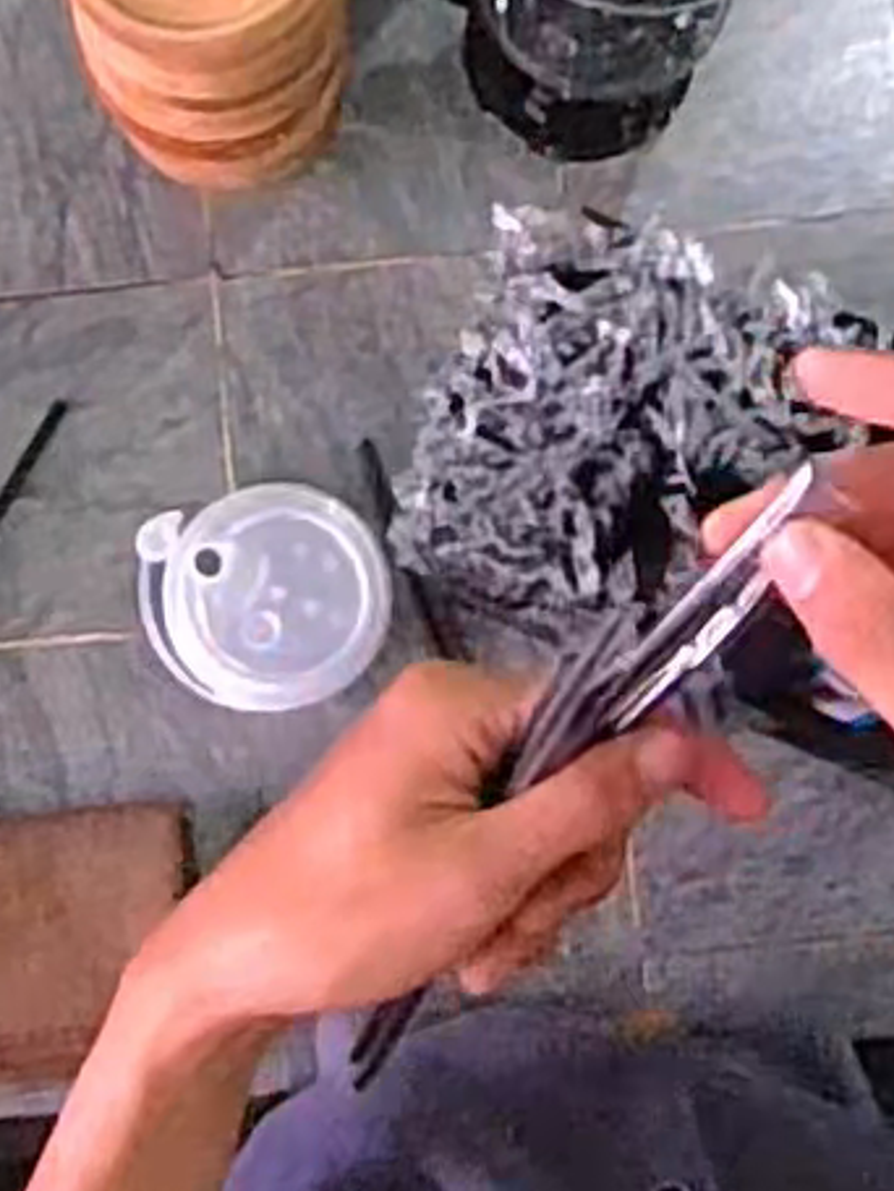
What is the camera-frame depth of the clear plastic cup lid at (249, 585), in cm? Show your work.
Edge pixels: (136, 597), (394, 597)
Actual span across the view ≈ 10.3 cm
Span in pixels = 394 - 136 = 258 px
Focal length ≈ 1660 px
Depth = focal length * actual span / span in pixels = 1660 * 10.3 / 258 = 66.3 cm
